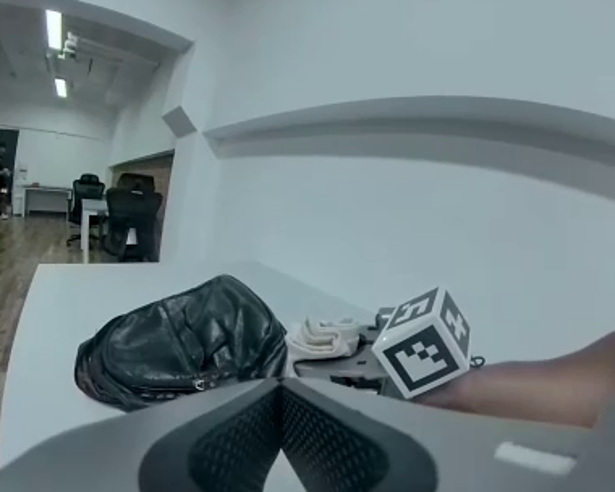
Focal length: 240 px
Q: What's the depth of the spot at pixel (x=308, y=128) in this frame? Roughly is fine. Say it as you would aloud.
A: one hundred thirteen centimetres
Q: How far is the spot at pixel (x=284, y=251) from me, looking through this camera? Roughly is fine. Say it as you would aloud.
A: one hundred twenty centimetres
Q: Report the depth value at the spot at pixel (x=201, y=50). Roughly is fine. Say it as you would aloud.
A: one hundred thirty-six centimetres
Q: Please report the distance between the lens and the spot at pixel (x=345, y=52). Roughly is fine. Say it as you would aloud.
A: eighty-three centimetres
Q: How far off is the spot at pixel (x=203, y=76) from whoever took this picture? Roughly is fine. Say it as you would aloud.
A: one hundred forty-one centimetres
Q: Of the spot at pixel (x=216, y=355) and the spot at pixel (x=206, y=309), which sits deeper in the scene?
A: the spot at pixel (x=206, y=309)
